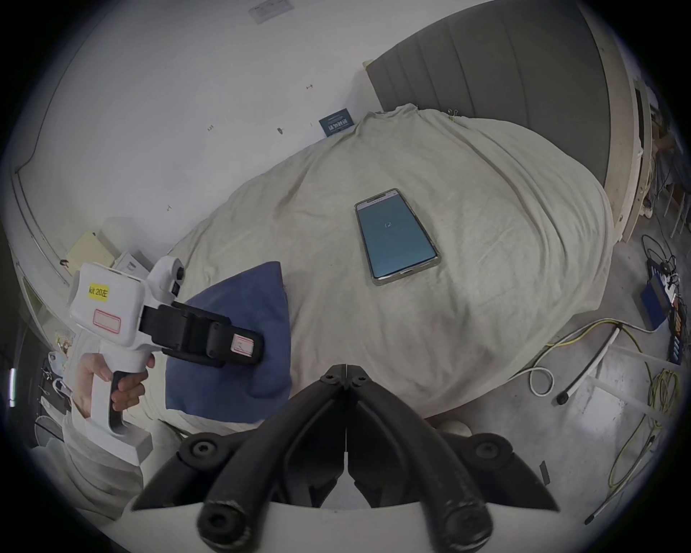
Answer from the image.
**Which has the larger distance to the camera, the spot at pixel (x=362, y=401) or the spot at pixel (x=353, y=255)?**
That would be the spot at pixel (x=353, y=255).

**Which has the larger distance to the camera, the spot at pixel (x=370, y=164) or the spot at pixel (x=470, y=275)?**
That would be the spot at pixel (x=370, y=164).

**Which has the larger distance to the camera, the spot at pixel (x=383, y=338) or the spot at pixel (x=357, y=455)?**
That would be the spot at pixel (x=383, y=338).

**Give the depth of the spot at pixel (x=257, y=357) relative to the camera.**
About 18.7 centimetres from the camera.

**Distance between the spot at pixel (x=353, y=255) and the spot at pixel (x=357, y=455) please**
Looks like 22.2 centimetres.

